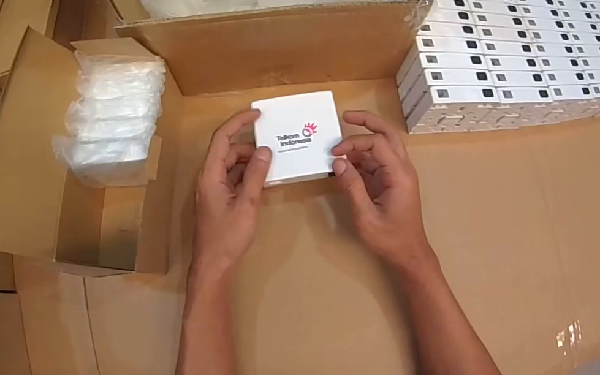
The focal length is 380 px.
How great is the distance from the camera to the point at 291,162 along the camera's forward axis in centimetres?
36.0

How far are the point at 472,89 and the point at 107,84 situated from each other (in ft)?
1.255

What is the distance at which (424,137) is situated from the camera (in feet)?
1.472

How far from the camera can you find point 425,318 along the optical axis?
1.127ft

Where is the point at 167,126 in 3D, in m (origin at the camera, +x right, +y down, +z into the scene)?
(-0.157, -0.070, 0.422)

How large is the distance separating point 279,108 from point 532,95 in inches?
11.80

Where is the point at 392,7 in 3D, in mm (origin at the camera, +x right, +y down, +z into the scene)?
(88, -168, 318)

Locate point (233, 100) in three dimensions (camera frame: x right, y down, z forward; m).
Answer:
(-0.081, -0.106, 0.446)

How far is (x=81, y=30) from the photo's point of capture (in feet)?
1.474

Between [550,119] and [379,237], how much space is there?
1.121 feet

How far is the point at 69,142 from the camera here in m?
0.307

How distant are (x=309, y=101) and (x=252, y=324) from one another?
0.793ft

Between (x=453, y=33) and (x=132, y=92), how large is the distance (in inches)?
14.15

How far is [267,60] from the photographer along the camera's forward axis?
38.5 centimetres

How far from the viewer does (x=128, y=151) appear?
323 millimetres

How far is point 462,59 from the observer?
14.95 inches

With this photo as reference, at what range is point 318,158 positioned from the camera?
1.180ft

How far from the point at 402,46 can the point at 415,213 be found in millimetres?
184
